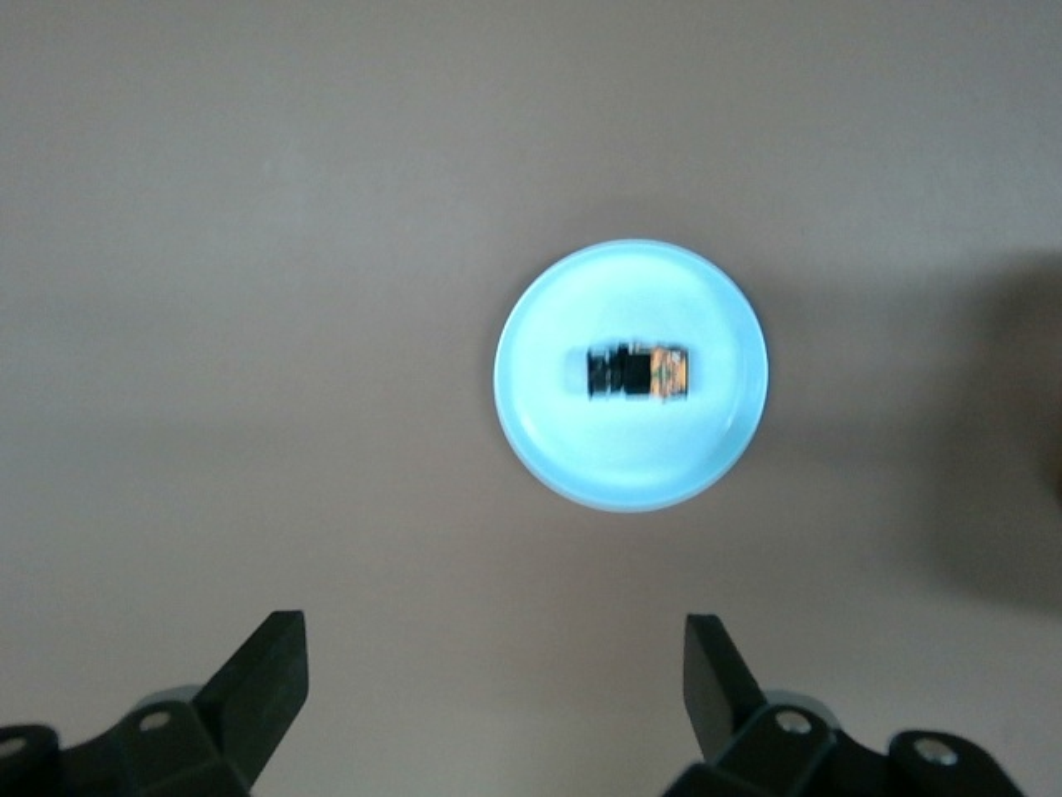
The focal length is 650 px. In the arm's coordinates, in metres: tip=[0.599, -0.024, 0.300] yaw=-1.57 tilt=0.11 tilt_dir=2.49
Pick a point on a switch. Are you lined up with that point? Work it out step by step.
Switch: pixel (639, 372)
Where the gripper would land: (550, 418)
Error right in the picture ≈ 0.061 m
Error up in the picture ≈ 0.035 m
Picture right, in the arm's axes = (cos(yaw), sin(yaw)) = (cos(-1.57), sin(-1.57)) = (0.001, -1.000)
Picture up, in the arm's axes = (-sin(yaw), cos(yaw)) = (1.000, 0.001)
Move = error right * picture right + error up * picture up = 0.061 * (0.001, -1.000) + 0.035 * (1.000, 0.001) = (0.035, -0.061) m
Target = tip + move = (0.599, -0.024) + (0.035, -0.061) = (0.634, -0.085) m
Distance to move = sqrt(0.035^2 + (-0.061)^2) = 0.070 m
Lined up (within 0.02 m)? 0.070 >= 0.02, so no
